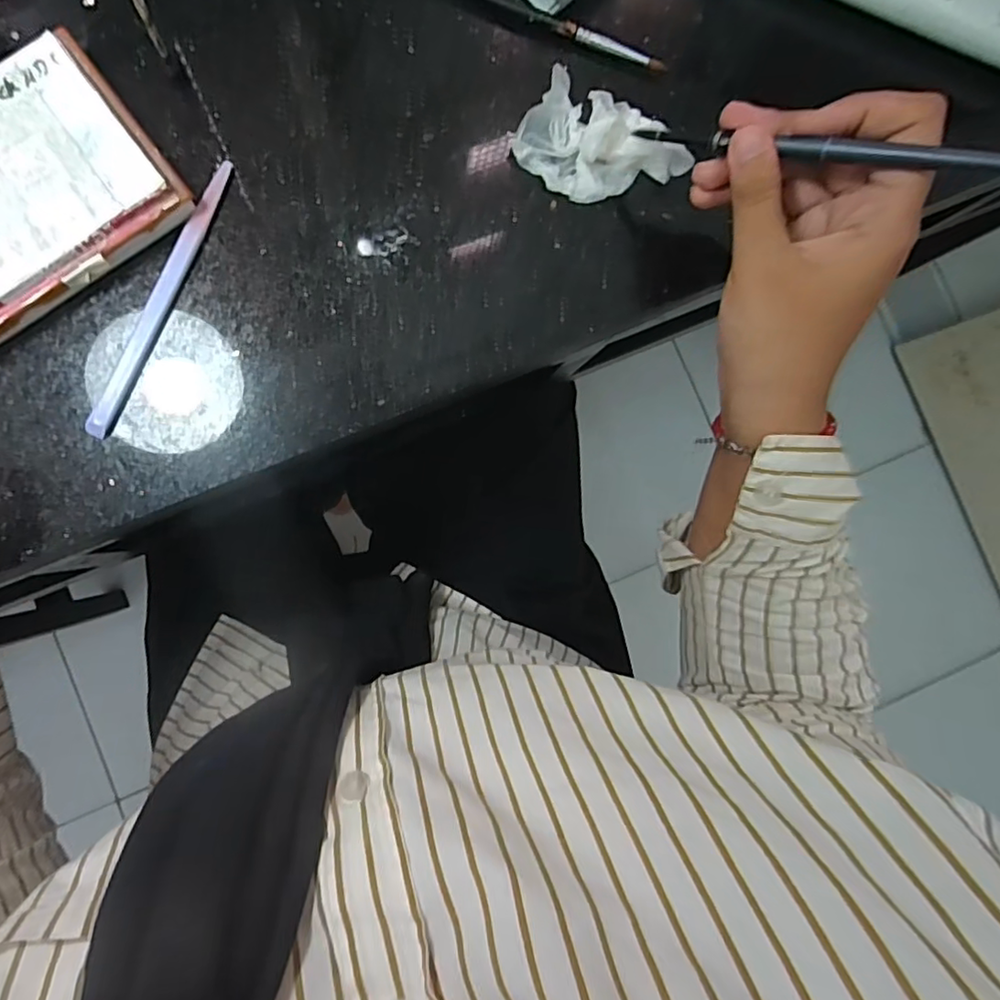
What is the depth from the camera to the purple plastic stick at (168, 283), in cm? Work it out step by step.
Edges: (231, 161), (93, 437)
True span parallel to the image plane ≈ 14.1 cm
Apparent span = √((231 − 93)² + (437 − 161)²) = 309 px
Focal length ≈ 580 px
Depth = focal length × true span / apparent span = 580 × 14.1 / 309 = 26.5 cm
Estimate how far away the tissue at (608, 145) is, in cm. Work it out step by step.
Edges: (543, 94), (683, 175)
True span parallel to the image plane ≈ 7.8 cm
Apparent span = √((683 − 543)² + (175 − 94)²) = 162 px
Depth = focal length × true span / apparent span = 580 × 7.8 / 162 = 27.9 cm
